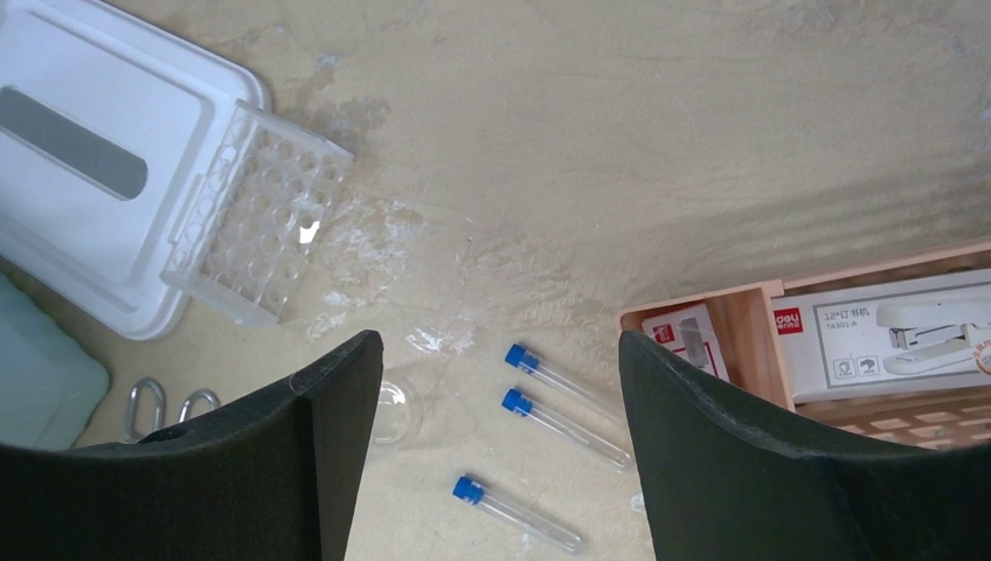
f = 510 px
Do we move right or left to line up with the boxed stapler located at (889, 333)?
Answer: right
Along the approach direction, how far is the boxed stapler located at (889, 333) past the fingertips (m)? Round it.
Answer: about 0.05 metres
